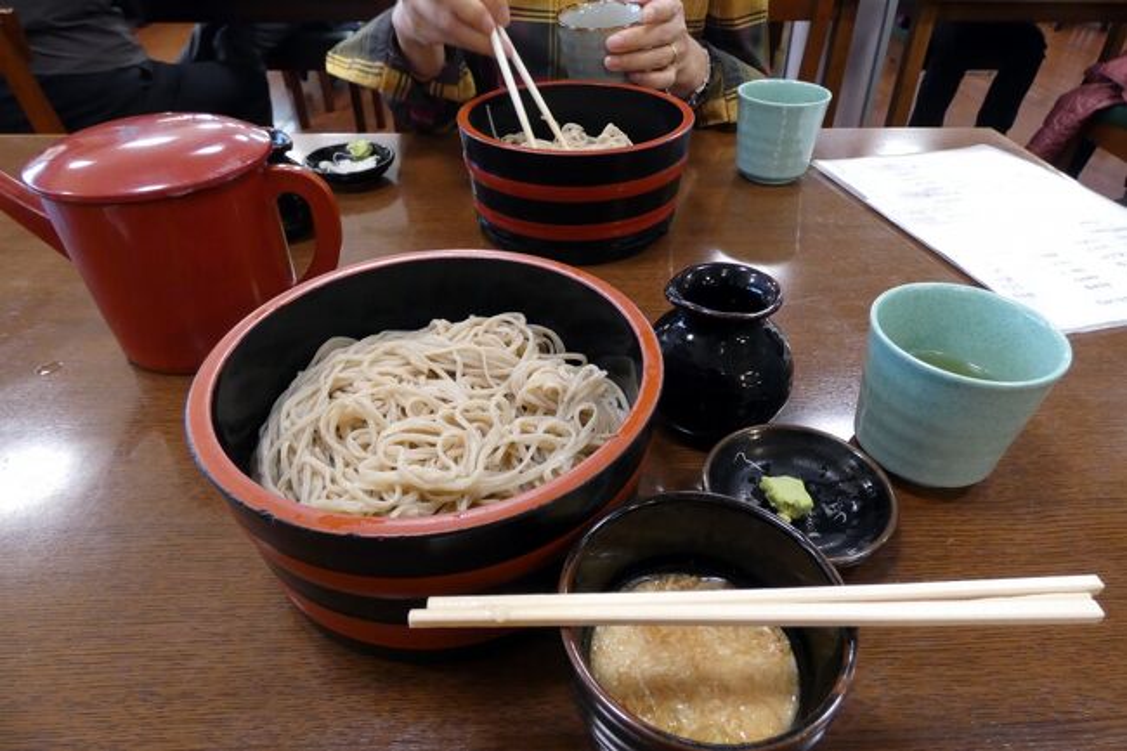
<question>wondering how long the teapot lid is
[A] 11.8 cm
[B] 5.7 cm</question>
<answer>[A] 11.8 cm</answer>
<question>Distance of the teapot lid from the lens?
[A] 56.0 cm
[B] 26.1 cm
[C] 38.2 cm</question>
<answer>[C] 38.2 cm</answer>
